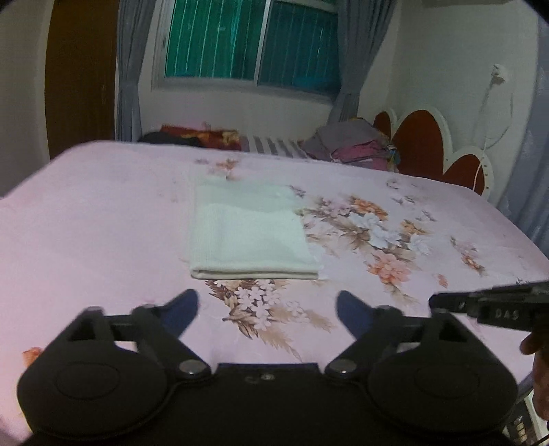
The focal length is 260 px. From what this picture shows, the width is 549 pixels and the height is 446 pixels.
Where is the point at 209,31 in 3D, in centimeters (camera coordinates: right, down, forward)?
(-49.5, -165.1, 156.1)

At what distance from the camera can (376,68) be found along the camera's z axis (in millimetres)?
1792

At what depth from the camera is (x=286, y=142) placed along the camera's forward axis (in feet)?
6.56

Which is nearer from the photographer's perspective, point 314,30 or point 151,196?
point 151,196

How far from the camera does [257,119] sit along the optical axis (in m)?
2.00

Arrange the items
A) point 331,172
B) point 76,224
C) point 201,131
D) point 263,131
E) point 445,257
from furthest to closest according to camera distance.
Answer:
1. point 263,131
2. point 201,131
3. point 331,172
4. point 445,257
5. point 76,224

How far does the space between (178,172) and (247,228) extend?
0.35m

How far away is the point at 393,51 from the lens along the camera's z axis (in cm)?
168.2

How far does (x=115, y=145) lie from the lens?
2.254ft

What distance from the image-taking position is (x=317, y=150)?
1.79 metres

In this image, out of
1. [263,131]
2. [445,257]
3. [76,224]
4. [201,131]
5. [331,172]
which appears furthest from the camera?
[263,131]

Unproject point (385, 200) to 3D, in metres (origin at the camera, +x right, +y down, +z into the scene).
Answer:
(0.319, -0.090, 0.655)

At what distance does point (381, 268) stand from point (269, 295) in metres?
0.19

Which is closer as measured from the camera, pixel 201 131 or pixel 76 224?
pixel 76 224

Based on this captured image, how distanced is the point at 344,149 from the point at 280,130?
69.6 centimetres

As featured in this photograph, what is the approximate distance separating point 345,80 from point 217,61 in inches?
42.42

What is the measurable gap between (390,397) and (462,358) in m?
0.03

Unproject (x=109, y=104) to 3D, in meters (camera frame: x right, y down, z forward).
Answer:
(-1.376, -1.095, 1.662)

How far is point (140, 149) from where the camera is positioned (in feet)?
2.27

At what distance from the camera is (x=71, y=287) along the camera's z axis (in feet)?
0.86

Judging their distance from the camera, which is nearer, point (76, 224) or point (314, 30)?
point (76, 224)

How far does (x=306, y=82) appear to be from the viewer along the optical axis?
6.261 ft

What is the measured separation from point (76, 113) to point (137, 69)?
745 millimetres
